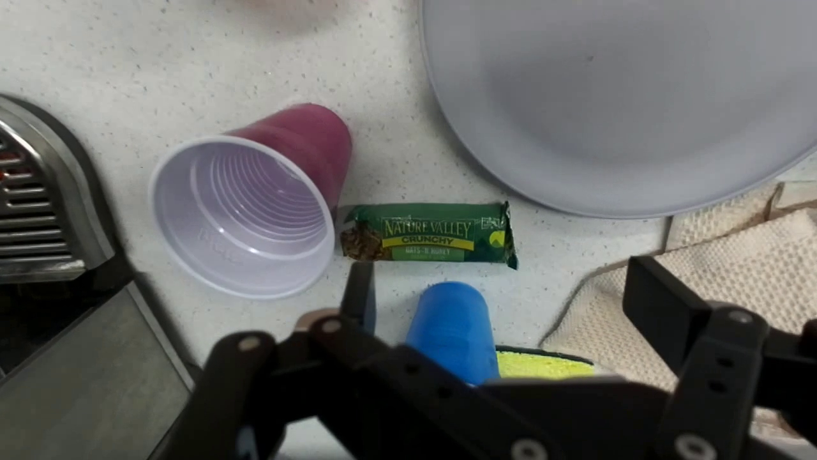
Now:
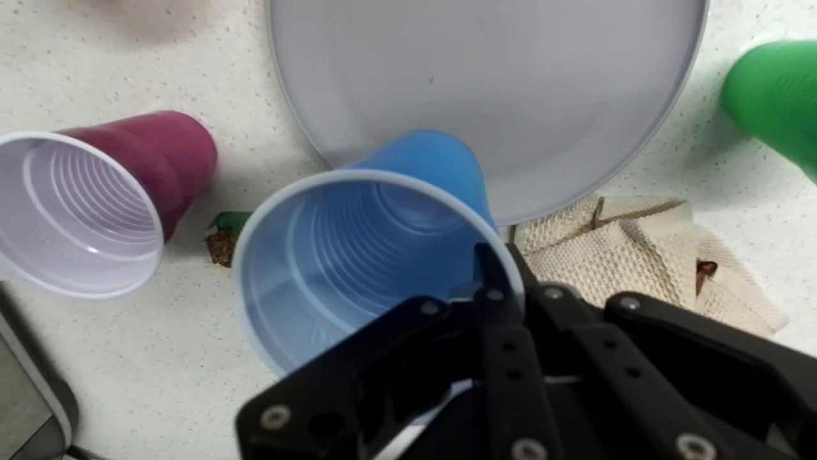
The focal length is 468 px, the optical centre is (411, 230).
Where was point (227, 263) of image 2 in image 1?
[357, 256]
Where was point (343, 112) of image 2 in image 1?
[488, 97]
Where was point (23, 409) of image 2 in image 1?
[169, 393]
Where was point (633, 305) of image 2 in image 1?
on the gripper
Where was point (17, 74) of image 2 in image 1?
[163, 73]
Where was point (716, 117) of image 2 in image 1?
out of view
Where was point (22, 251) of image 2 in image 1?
[192, 252]
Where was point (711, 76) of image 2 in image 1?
out of view
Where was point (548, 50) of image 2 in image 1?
[736, 14]
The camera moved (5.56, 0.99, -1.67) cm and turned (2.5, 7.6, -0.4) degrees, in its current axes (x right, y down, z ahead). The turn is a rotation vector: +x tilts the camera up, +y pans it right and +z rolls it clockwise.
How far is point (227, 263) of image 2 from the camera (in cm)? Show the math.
Match in image 1: (357, 256)
Lens distortion: small
Corrected for the turn = (357, 256) rotated by (-2.5, -7.6, 0.4) degrees = (292, 277)
Disparity in x = 292 − 227 = 65 px
Pixels from centre = 292 − 411 = -119 px
Depth = (focal length × move right − pixels from centre × move ahead) ÷ disparity = (468 × 5.56 − (-119) × (-1.67)) ÷ 65 = (2602.08 − 198.73) ÷ 65 = 2403.35 ÷ 65 = 37.0 cm
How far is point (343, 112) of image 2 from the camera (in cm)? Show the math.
Match in image 1: (488, 97)
Lens distortion: small
Corrected for the turn = (488, 97) rotated by (-2.5, -7.6, 0.4) degrees = (426, 121)
Disparity in x = 426 − 343 = 83 px
Pixels from centre = 426 − 411 = 15 px
Depth = (focal length × move right − pixels from centre × move ahead) ÷ disparity = (468 × 5.56 − 15 × (-1.67)) ÷ 83 = (2602.08 − (-25.05)) ÷ 83 = 2627.13 ÷ 83 = 31.7 cm
